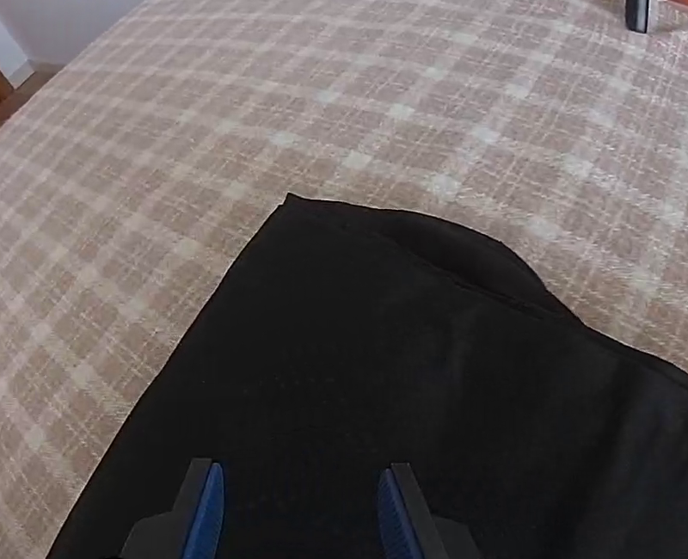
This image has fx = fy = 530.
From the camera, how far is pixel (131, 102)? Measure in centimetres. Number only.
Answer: 36.2
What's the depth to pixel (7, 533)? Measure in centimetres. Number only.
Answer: 18.5
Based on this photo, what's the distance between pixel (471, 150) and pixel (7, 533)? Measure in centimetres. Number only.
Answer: 28.1
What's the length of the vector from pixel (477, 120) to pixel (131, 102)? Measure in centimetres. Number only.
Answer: 25.6
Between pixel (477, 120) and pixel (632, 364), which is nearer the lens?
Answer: pixel (632, 364)
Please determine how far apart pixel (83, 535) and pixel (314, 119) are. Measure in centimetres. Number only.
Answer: 23.3
